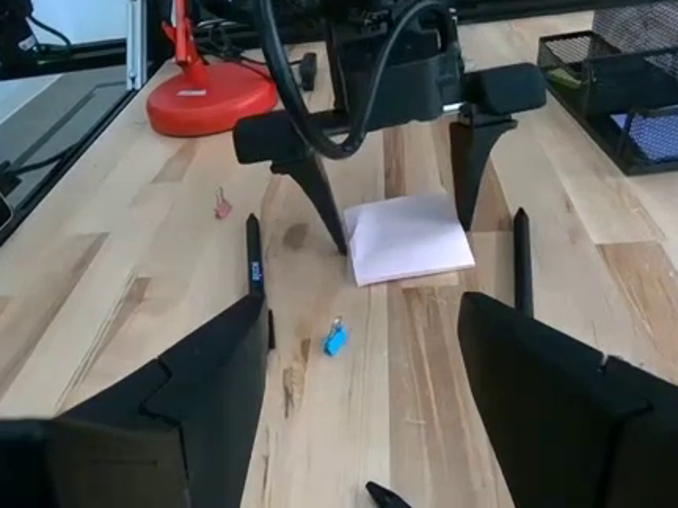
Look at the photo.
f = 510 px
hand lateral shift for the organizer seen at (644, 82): right 26 cm
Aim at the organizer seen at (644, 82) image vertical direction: up
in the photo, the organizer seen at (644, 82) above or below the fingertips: above
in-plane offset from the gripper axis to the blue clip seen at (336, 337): left 1 cm; down 11 cm
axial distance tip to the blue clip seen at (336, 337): 15 cm
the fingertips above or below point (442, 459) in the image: above
